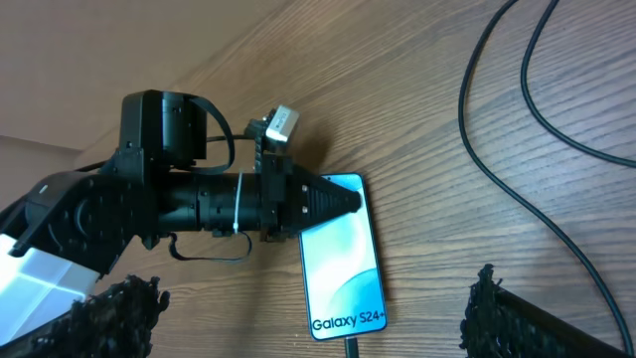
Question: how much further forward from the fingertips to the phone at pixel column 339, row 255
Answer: 184 millimetres

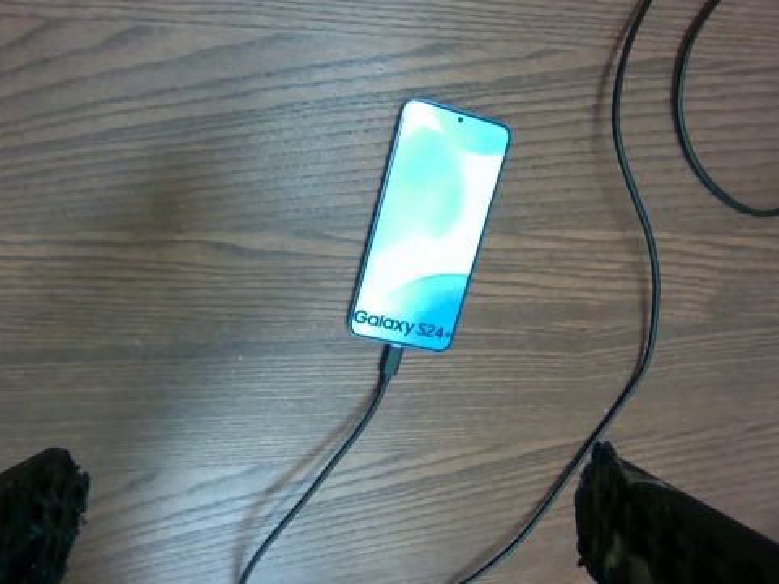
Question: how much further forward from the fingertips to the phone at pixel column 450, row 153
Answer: 275 millimetres

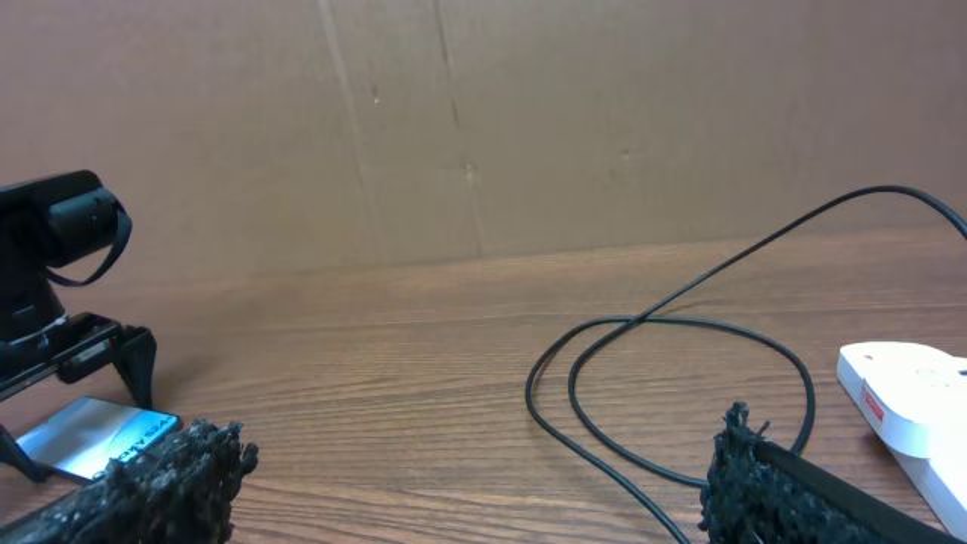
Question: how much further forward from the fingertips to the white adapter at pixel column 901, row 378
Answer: 156 millimetres

